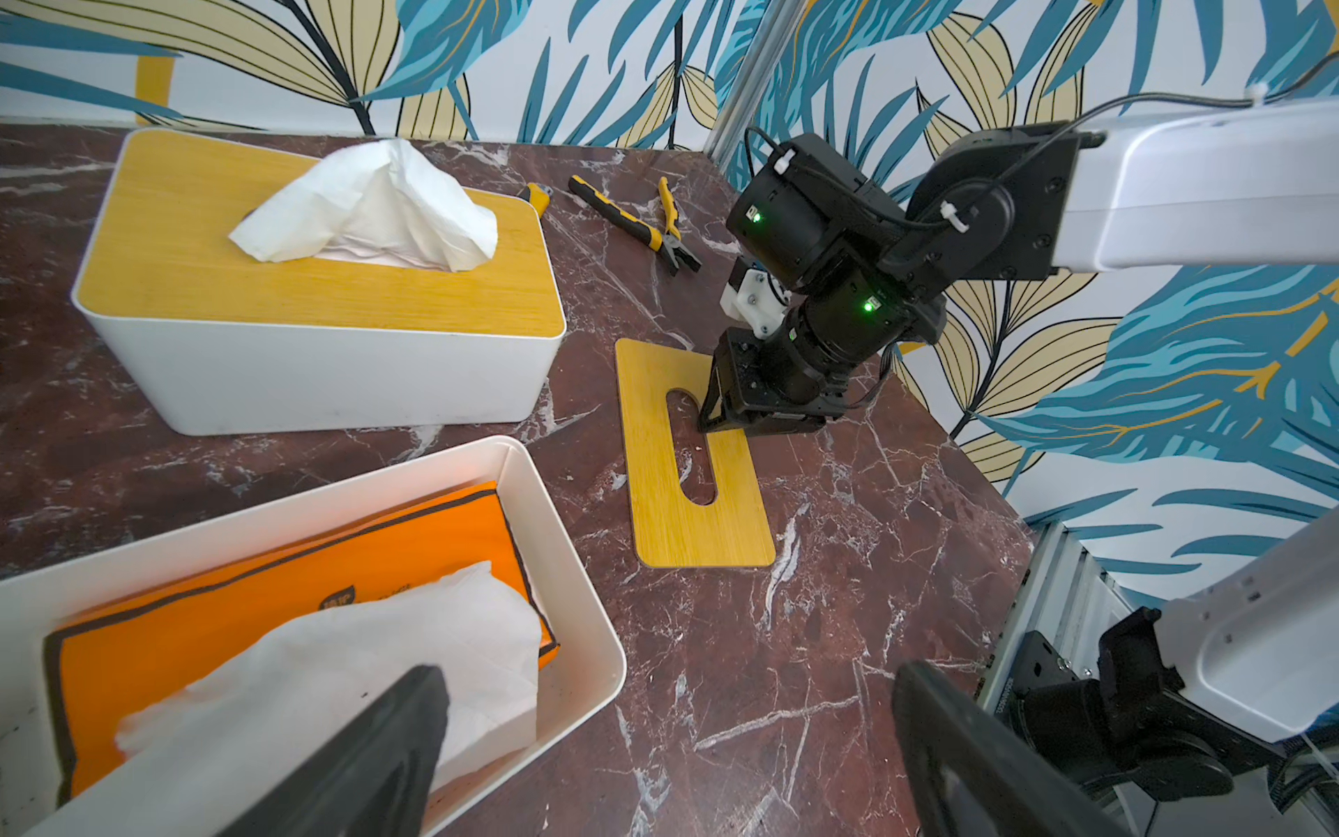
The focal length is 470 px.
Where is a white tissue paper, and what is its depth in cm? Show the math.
Location: (379, 207)
Endpoints: (362, 261), (368, 142)
Apparent span = sqrt((368 - 362)^2 + (261 - 142)^2) = 119 px
True span: about 6.4 cm
Distance = focal length * true span / apparent span = 470 * 6.4 / 119 = 25.3 cm
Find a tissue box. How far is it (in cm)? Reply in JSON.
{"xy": [309, 344], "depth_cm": 23.5}
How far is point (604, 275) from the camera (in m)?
0.494
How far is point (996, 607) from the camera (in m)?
0.479
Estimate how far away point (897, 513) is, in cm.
49.1
